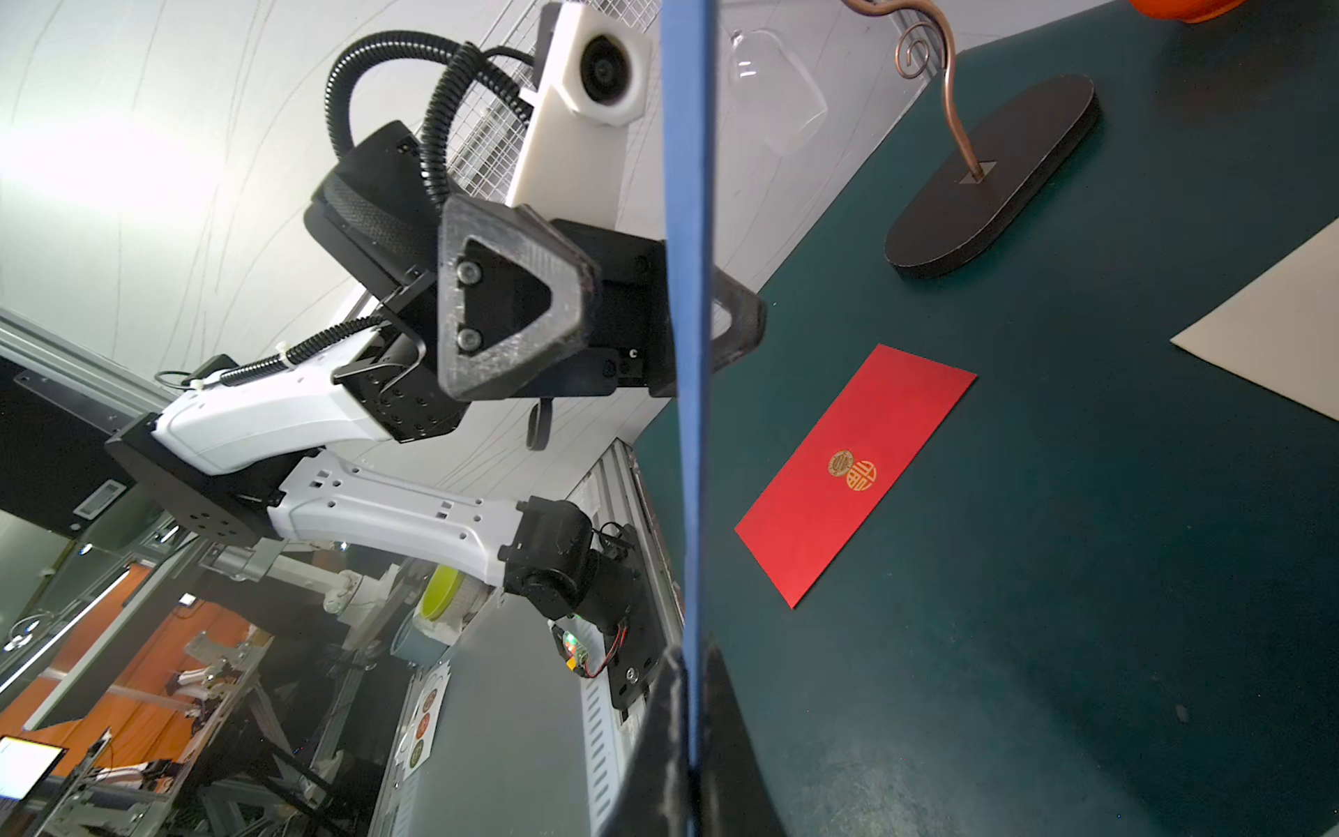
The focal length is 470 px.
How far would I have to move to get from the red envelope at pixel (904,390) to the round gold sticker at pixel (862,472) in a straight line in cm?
7.1

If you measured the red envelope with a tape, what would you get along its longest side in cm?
20.5

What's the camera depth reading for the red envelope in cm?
37.4

